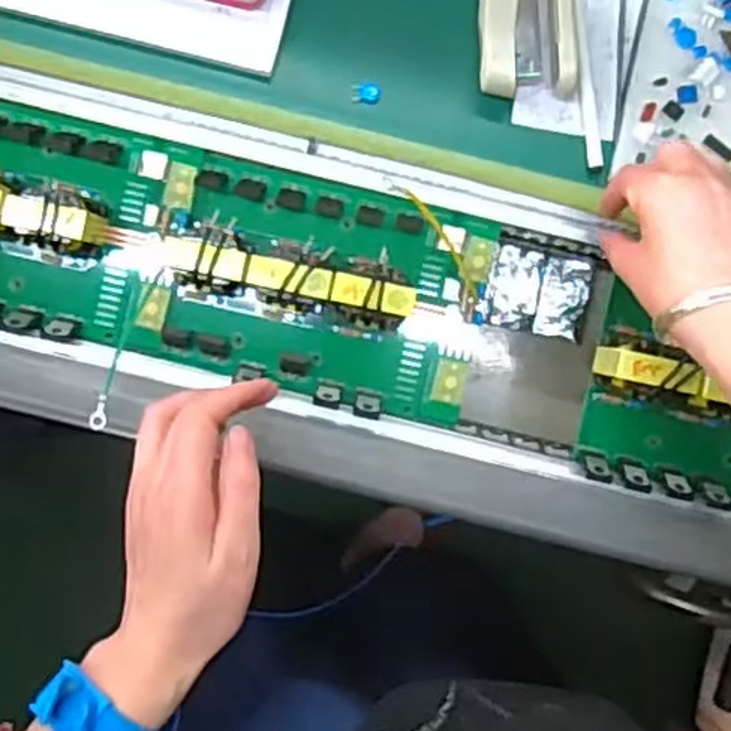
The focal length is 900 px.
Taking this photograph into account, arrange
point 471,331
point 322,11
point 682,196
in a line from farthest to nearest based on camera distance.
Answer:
point 471,331, point 322,11, point 682,196

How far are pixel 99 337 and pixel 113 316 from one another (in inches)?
0.59

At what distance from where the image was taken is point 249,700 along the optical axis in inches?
22.28

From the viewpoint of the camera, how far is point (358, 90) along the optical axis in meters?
0.508

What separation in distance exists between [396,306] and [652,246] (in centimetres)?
13.2

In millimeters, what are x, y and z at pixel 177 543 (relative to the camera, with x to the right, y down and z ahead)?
(-79, 73, 383)

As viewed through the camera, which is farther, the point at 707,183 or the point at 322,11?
the point at 322,11

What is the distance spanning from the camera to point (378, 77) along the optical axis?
50.9 centimetres

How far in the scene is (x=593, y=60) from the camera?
1.696ft

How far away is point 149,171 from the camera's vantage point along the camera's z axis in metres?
0.517

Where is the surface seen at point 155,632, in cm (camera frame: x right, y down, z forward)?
(-9.0, 11.3, 39.4)

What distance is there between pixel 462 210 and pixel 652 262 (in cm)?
12.7

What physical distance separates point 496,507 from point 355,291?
0.148m

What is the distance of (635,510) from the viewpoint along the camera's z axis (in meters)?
0.535

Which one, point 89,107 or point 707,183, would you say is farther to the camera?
point 89,107

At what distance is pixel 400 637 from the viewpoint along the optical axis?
0.762m

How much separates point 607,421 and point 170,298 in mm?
269

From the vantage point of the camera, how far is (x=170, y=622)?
0.389m

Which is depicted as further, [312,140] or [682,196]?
[312,140]

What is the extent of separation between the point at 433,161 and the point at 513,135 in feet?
0.164

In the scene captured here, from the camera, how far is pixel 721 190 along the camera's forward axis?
1.398 ft

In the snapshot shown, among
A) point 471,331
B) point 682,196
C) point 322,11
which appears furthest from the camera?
point 471,331

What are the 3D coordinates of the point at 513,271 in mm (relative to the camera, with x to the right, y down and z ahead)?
(102, -66, 628)
